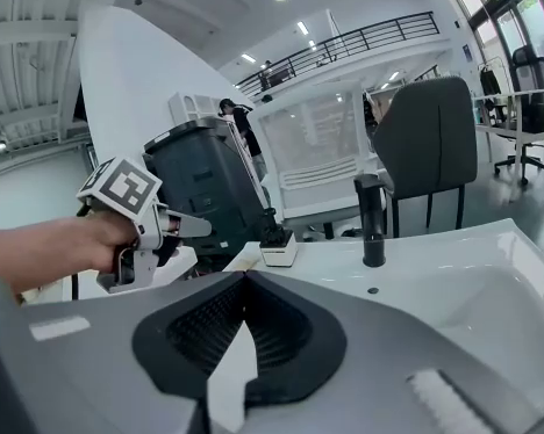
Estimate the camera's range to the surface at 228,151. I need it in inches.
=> 38
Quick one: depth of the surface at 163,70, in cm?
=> 162
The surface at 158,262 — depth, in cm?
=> 22
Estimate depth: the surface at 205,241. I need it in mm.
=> 1060
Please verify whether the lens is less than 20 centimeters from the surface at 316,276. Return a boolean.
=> False
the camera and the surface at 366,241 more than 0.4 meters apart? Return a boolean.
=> False
